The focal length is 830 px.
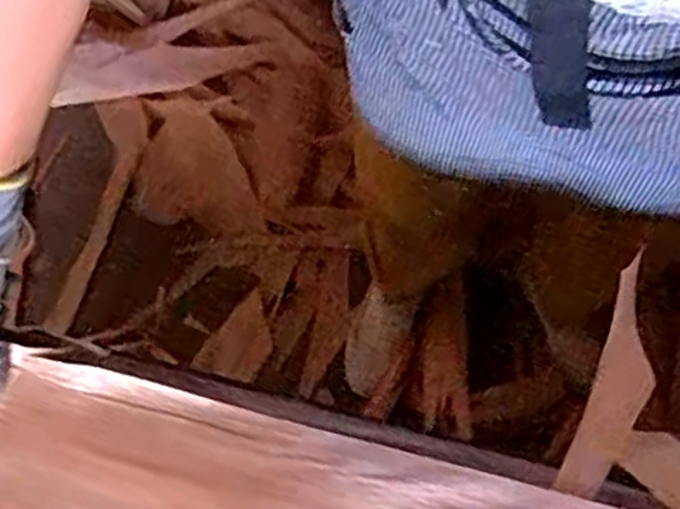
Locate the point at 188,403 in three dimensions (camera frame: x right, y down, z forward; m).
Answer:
(-0.097, 0.096, 0.534)

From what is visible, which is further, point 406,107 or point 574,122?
point 406,107

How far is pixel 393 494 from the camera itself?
0.502m

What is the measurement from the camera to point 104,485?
500mm

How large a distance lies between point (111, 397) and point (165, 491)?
2.77 inches

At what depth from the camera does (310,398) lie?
49.14 inches

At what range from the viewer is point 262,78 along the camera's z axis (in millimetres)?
1421

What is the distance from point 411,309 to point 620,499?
0.779m

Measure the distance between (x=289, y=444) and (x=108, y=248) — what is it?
935 mm

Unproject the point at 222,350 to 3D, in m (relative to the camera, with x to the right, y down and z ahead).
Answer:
(-0.184, 0.152, 1.313)

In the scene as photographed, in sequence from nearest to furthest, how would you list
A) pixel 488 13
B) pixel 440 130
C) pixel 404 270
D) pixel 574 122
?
pixel 488 13, pixel 574 122, pixel 440 130, pixel 404 270

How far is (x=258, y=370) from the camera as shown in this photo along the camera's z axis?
4.242 ft

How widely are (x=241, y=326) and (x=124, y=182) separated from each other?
322 mm

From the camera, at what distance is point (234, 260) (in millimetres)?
1359

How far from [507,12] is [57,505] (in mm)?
386

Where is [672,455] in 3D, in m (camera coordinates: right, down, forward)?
(0.210, 0.127, 0.510)

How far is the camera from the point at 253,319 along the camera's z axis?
4.332 ft

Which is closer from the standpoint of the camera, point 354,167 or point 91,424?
point 91,424

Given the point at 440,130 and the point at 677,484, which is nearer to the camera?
the point at 677,484

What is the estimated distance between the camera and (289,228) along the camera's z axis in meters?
1.353

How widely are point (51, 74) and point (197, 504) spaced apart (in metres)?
0.259

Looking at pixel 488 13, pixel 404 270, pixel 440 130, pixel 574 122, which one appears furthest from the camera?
pixel 404 270

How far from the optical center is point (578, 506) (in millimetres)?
490
